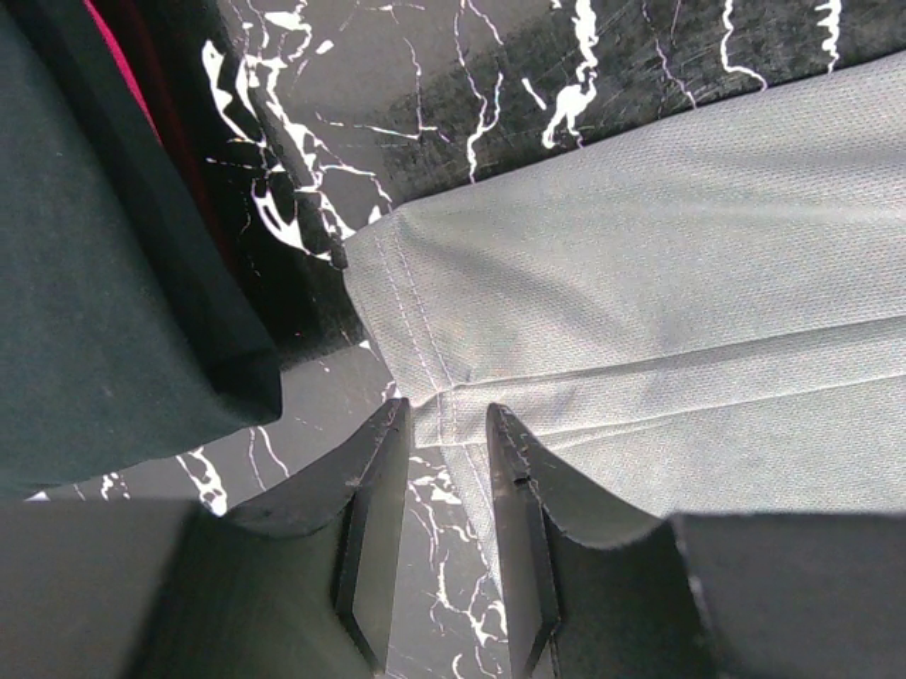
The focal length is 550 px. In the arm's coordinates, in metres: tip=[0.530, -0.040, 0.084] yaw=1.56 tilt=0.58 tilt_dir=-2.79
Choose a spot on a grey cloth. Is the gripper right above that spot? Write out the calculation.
Grey cloth: at (674, 293)
Spot straight below the gripper: (481, 355)
Gap right in the picture: about 0.063 m
Gap up in the picture: about 0.025 m
Picture right, in the arm's axes = (cos(yaw), sin(yaw)) = (cos(1.56), sin(1.56)) = (0.011, 1.000)
Picture up, in the arm's axes = (-sin(yaw), cos(yaw)) = (-1.000, 0.011)
Move = gap right * picture right + gap up * picture up = 0.063 * (0.011, 1.000) + 0.025 * (-1.000, 0.011) = (-0.024, 0.063) m
Target = tip + move = (0.530, -0.040) + (-0.024, 0.063) = (0.506, 0.023) m
Length of the move = sqrt((-0.024)^2 + 0.063^2) = 0.067 m
Lined up (within 0.02 m)? 0.067 >= 0.02, so no
